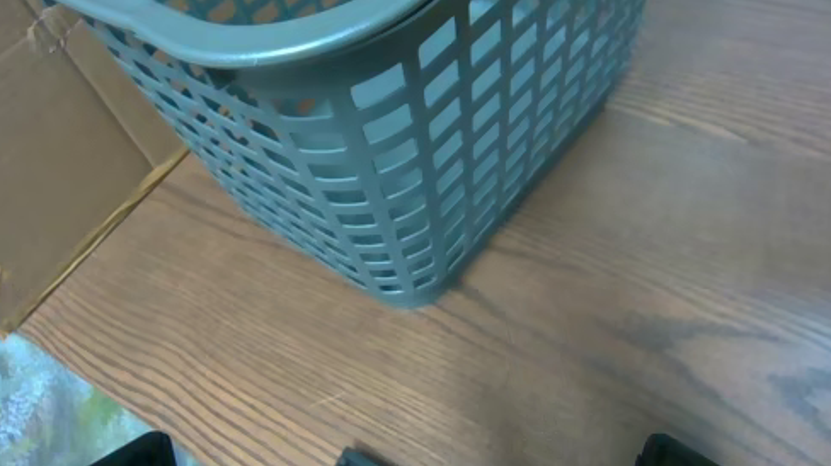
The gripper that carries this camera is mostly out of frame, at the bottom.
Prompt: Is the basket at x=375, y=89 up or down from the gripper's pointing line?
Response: up

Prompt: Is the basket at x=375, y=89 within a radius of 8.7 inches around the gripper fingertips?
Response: yes

